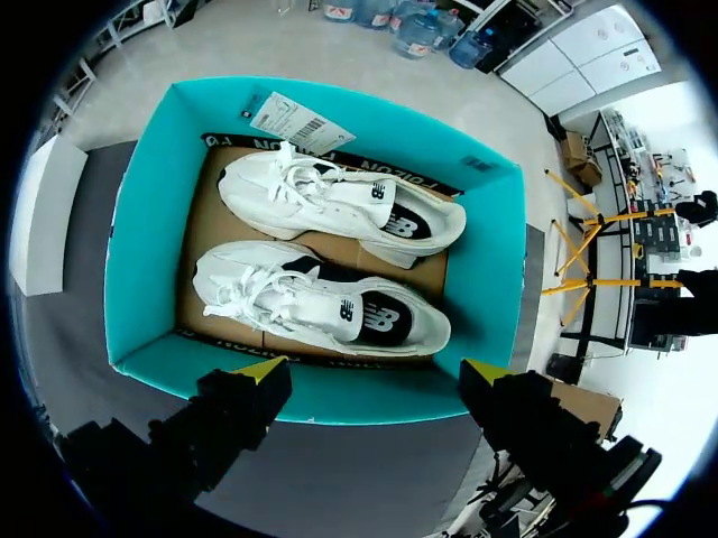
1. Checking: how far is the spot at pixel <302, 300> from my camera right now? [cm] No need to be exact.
21
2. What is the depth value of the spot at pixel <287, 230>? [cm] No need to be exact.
27
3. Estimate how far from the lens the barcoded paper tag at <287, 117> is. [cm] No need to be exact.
20
